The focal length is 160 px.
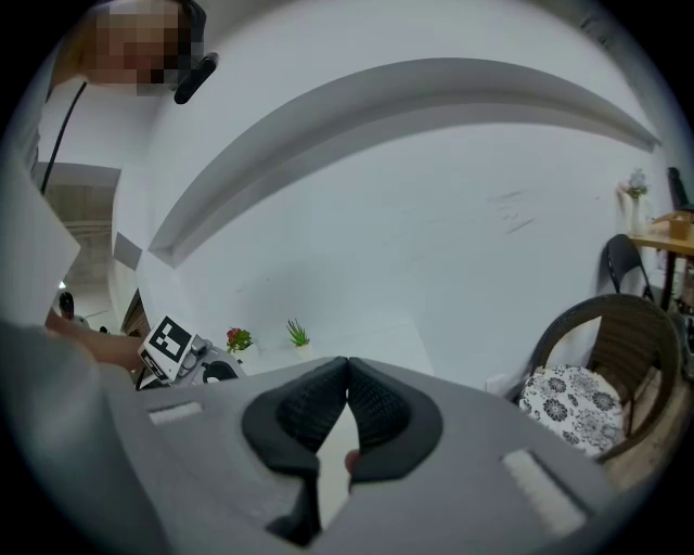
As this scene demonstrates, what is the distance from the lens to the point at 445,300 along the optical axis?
0.468 metres

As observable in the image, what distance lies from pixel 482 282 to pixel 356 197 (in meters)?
0.481

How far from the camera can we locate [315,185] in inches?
19.74

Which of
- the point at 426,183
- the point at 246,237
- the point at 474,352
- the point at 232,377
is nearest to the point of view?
the point at 232,377

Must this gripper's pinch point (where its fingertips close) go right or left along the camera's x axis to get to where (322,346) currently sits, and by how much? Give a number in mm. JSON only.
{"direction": "left", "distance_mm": 81}

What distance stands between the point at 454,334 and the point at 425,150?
1.994 ft

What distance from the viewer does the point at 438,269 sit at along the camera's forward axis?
459 millimetres

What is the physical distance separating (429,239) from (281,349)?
0.672 meters

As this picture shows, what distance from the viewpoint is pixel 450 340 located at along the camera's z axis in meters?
0.484

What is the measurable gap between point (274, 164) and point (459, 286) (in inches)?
30.64

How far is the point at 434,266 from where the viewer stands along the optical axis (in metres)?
0.460

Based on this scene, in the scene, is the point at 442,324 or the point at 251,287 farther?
the point at 251,287

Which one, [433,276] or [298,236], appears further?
[298,236]

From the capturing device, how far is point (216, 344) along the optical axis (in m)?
0.754

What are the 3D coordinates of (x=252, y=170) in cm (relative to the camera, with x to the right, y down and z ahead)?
(-39.1, -43.2, 54.2)

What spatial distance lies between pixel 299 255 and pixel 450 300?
520 mm

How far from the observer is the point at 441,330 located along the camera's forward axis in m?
0.484

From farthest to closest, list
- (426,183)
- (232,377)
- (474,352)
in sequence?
(474,352)
(426,183)
(232,377)

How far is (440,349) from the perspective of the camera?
1.626ft

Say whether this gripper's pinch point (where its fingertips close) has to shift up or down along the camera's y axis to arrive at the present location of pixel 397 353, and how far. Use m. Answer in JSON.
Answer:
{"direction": "down", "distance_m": 0.142}

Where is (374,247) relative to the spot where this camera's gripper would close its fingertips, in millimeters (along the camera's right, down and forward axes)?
(89, -141, 384)

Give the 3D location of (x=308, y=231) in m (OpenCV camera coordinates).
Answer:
(-0.132, -0.151, 0.529)

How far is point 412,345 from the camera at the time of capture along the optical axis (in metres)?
0.392

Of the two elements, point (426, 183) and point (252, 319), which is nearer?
point (426, 183)

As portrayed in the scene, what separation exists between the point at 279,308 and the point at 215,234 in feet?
1.582

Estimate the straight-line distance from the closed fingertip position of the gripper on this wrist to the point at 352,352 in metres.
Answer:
0.385

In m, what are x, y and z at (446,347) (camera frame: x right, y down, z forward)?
(0.340, 0.246, 0.490)
